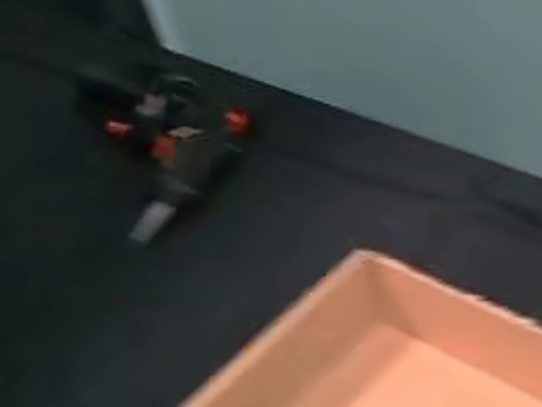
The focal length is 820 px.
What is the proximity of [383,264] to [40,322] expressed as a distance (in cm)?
17.4

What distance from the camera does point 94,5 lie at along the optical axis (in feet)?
3.446

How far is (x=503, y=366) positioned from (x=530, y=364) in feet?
0.049

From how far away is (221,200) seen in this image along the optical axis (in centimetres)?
46.7

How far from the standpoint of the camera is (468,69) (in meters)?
0.788

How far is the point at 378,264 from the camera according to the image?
13.86 inches

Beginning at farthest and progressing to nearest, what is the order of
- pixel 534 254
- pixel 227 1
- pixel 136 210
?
pixel 227 1 > pixel 136 210 > pixel 534 254

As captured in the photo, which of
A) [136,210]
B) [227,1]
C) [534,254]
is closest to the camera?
[534,254]

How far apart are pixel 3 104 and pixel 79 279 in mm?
206

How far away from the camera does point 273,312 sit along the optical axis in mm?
394

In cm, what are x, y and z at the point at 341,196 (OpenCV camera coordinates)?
(3.9, -0.4, 45.0)

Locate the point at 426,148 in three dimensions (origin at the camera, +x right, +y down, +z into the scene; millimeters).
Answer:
(90, -32, 467)

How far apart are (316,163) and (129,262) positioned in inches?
4.63

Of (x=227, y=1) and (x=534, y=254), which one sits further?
(x=227, y=1)

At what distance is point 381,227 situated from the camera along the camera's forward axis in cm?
42.4

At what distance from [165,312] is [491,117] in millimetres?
499

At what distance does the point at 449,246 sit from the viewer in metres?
0.404

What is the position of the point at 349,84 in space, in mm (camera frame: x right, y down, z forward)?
(91, -137, 933)

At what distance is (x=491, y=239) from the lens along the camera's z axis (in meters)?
0.400

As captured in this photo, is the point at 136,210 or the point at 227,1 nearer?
the point at 136,210

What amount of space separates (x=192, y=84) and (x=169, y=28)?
2.257 feet

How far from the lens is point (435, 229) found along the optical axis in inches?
16.28
